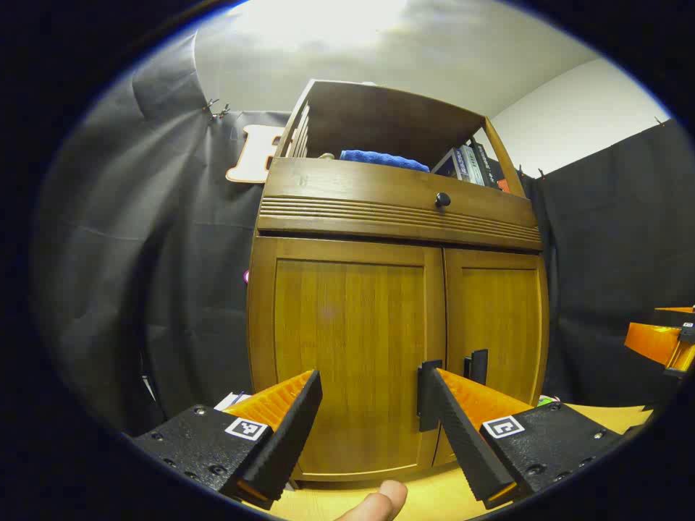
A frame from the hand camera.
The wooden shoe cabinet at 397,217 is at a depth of 0.33 meters.
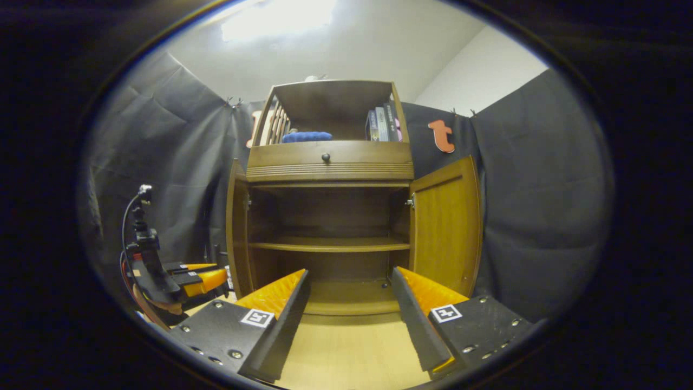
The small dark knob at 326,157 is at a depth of 0.51 meters.
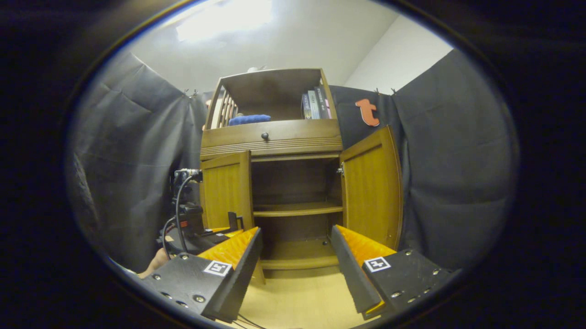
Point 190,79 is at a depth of 1.56 meters.
